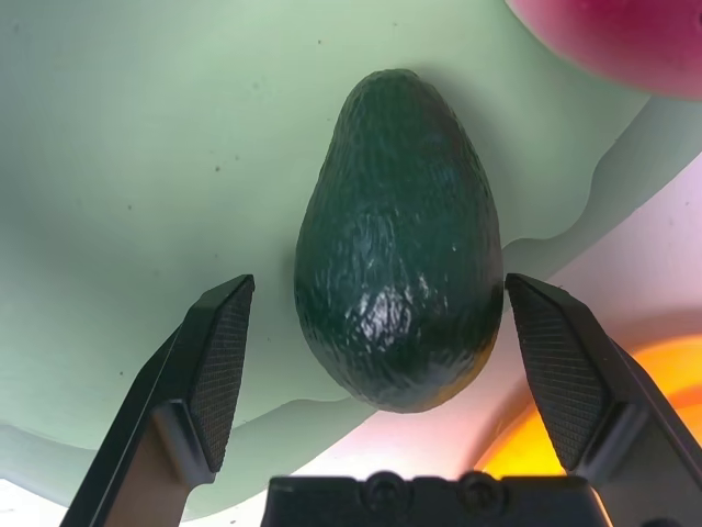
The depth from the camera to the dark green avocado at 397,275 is 10.0 centimeters.
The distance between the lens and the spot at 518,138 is 15.3 centimeters.
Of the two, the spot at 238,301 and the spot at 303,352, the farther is the spot at 303,352.
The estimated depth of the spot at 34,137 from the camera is 14.1 centimeters.
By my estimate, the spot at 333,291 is 10.7 centimeters from the camera.
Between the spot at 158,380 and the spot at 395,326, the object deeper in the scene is the spot at 395,326.
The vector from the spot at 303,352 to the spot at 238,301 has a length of 5.9 centimeters.
